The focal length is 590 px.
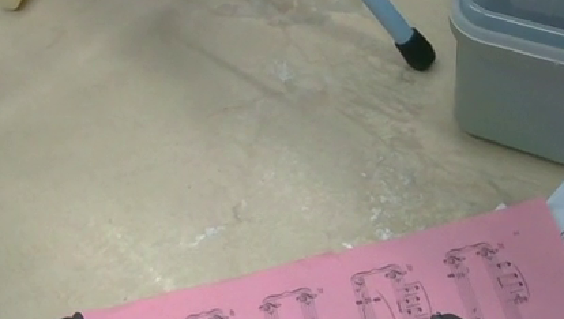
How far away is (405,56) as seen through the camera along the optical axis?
0.411 metres

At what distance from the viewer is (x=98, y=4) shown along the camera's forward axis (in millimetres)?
492

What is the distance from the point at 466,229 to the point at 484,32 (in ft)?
0.403

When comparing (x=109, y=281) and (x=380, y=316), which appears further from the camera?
(x=109, y=281)

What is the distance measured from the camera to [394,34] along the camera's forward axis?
15.66 inches

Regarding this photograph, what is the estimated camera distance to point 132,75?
44.8cm

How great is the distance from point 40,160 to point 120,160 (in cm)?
6.1

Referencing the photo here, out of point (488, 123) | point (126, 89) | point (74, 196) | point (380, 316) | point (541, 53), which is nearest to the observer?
point (541, 53)

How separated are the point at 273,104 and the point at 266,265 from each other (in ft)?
0.392

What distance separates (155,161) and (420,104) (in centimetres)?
18.4

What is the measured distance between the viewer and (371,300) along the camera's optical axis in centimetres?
33.8

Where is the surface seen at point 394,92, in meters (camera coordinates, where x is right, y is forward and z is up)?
(0.077, 0.412, 0.046)

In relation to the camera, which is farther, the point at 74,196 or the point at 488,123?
the point at 74,196

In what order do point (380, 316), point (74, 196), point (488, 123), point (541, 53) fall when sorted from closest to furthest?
point (541, 53)
point (380, 316)
point (488, 123)
point (74, 196)

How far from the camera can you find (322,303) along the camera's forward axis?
1.118 feet

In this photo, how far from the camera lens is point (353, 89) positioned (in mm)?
417

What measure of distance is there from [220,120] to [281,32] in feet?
0.291

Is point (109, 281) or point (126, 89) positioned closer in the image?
point (109, 281)

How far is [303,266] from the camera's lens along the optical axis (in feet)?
1.164

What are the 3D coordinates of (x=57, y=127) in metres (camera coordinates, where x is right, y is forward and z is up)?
(-0.165, 0.432, 0.024)

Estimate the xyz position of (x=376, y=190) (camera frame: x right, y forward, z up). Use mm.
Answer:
(59, 374, -19)

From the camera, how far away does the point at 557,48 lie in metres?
0.277

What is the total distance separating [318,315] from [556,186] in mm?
164
